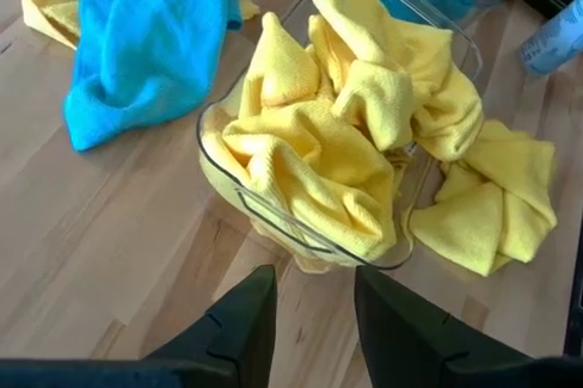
In the real world, how wide is the cloth at (488, 222)? In centimetres, please. -> 12.8
Tell me the distance from the viewpoint to the cloth at (488, 222). In centimetres, please. -> 39.9
